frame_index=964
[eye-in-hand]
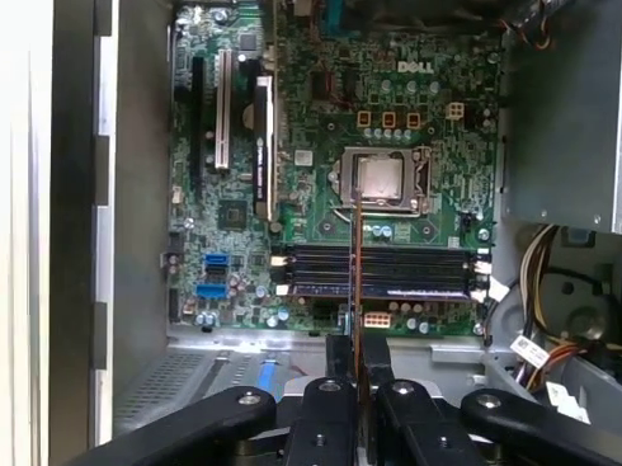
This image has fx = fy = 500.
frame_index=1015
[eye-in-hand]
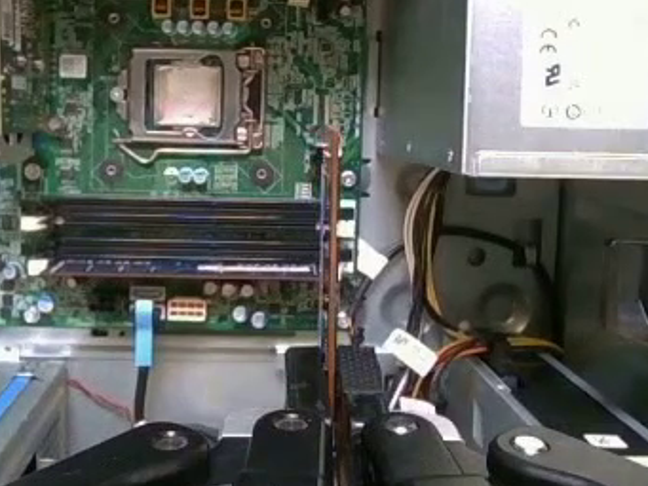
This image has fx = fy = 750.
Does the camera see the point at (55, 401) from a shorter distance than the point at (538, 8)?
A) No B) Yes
A) No
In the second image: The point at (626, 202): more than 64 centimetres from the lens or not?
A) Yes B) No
B) No
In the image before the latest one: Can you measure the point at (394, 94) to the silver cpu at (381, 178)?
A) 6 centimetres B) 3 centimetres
A) 6 centimetres
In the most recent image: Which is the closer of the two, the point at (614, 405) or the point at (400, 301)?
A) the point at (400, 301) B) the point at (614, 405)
B) the point at (614, 405)
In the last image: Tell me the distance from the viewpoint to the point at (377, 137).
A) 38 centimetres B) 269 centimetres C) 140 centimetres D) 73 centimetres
A) 38 centimetres
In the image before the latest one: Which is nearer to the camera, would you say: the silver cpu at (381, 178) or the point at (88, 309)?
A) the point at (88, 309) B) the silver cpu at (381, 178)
A) the point at (88, 309)
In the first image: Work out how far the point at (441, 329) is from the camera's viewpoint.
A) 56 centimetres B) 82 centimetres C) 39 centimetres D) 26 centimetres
C) 39 centimetres
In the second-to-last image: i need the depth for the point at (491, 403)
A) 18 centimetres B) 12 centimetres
B) 12 centimetres
